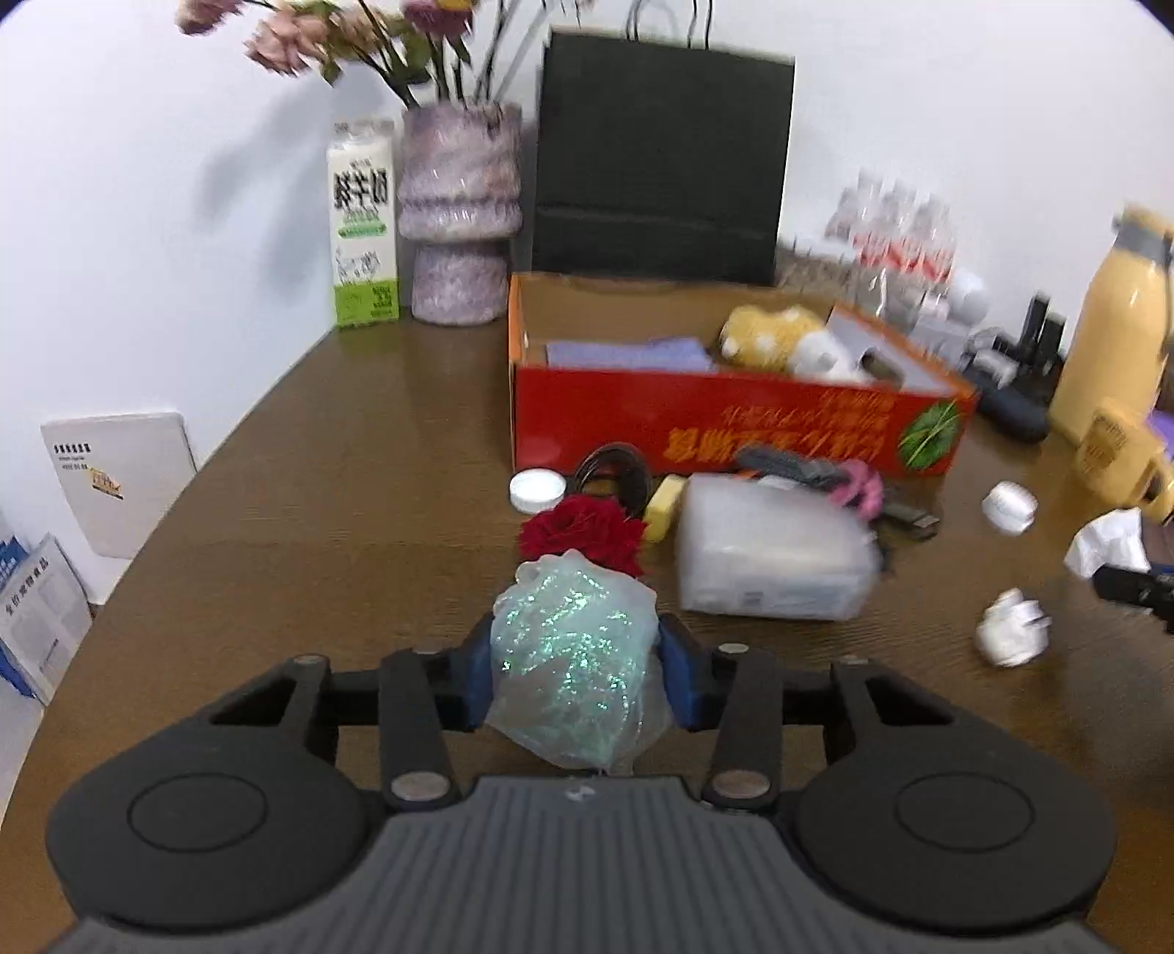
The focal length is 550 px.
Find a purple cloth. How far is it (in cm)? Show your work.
Pixel: (670, 352)
Endpoints: (546, 350), (708, 355)
Size in the image = sqrt((708 - 546)**2 + (355 - 350)**2) = 162 px
Real size ~ 14.3 cm
Distance = focal length * real size / size in the image = 550 * 14.3 / 162 = 48.5 cm
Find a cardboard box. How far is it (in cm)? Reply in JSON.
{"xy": [687, 422], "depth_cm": 30.1}
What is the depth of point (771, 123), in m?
0.43
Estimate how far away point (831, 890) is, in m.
0.04
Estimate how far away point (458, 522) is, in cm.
27.9
